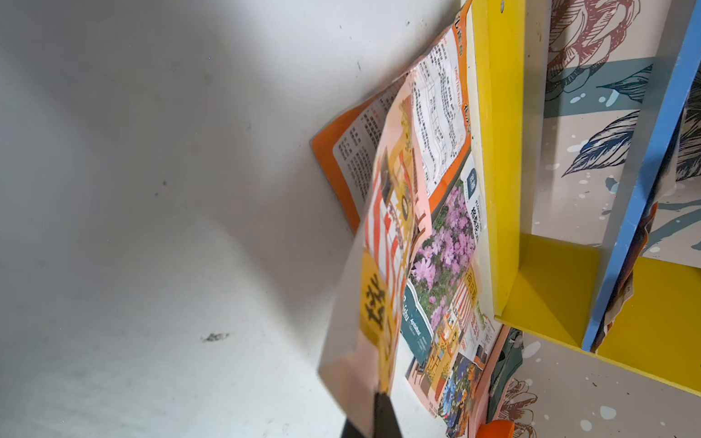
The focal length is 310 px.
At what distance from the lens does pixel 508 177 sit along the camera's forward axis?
1.272ft

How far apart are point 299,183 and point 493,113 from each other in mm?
242

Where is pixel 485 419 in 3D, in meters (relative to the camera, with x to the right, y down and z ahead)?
(0.307, 0.426, 0.657)

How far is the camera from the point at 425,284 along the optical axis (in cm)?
24.7

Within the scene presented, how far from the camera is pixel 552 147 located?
2.066 feet

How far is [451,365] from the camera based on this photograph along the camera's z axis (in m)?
0.357

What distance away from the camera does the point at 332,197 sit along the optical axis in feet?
0.503

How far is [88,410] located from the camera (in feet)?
0.307

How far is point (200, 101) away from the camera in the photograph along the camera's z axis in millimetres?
102

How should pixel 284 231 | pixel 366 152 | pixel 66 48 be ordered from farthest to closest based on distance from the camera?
pixel 366 152, pixel 284 231, pixel 66 48

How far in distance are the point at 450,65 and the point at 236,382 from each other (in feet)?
0.730

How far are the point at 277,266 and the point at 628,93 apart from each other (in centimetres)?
66.8

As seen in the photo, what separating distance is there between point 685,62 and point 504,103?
0.140 m

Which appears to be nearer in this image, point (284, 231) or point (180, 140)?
point (180, 140)

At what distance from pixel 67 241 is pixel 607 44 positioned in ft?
2.247

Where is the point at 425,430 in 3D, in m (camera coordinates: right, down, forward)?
(0.087, 0.229, 0.338)

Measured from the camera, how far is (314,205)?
0.474 ft

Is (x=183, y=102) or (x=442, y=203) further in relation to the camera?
(x=442, y=203)

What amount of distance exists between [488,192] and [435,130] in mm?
175

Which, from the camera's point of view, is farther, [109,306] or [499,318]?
[499,318]

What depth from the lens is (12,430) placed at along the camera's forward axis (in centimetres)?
8.2

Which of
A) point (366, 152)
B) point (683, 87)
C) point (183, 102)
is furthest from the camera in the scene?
point (683, 87)

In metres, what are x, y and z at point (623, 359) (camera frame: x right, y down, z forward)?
(0.408, 0.196, 0.421)
